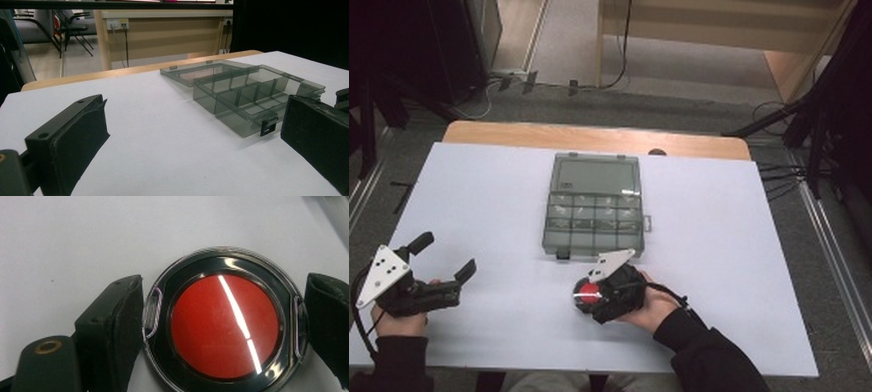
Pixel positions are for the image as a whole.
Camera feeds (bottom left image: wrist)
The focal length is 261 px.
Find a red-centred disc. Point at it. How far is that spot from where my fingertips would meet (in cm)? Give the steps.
Where the fingertips would meet: at (225, 313), depth ≈ 11.2 cm
Red-centred disc: at (225, 328), depth ≈ 9.6 cm
Ahead = object depth - fingertip depth = 9.6 - 11.2 = -1.6 cm
Right of the fingertips ≈ -0.1 cm
Down from the fingertips ≈ 0.4 cm
Straight-line distance = √(ahead² + right² + down²) = √((-1.6)² + (-0.1)² + 0.4²) = 1.7 cm
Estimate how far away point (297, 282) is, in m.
0.111
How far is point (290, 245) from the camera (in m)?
0.117
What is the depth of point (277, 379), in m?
0.090
